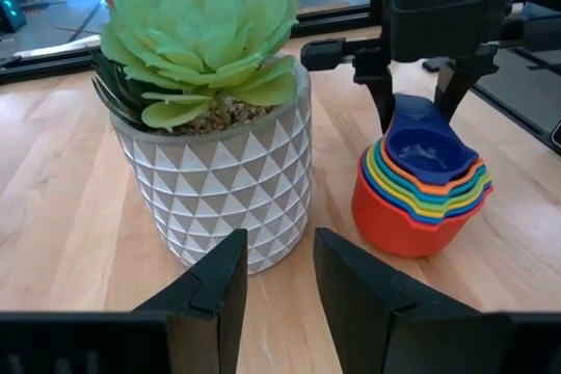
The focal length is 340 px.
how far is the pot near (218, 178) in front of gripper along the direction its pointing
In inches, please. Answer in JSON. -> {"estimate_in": 3.1}
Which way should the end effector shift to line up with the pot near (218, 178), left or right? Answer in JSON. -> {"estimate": "left"}
